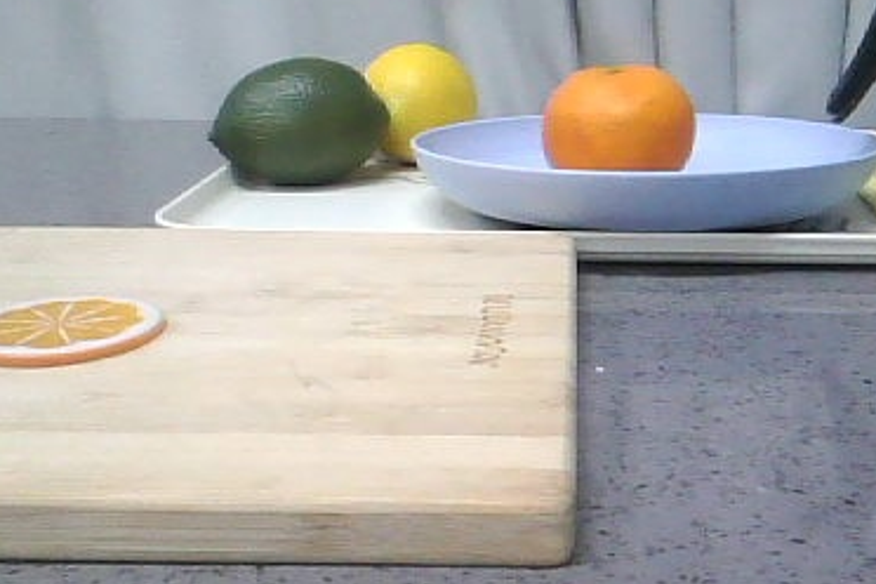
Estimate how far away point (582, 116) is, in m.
0.531
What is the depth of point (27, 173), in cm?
85.2
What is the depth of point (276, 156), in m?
0.587
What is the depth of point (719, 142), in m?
0.645
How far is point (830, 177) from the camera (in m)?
0.477
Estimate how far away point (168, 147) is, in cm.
84.8
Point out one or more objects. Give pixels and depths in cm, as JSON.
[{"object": "green lime", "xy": [304, 121], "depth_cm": 58.5}]
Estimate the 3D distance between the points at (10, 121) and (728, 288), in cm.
60.9
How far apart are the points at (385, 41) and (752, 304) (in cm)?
44.0
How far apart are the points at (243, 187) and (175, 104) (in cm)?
27.7
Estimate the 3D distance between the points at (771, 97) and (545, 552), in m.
0.636
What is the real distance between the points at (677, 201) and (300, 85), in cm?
23.8
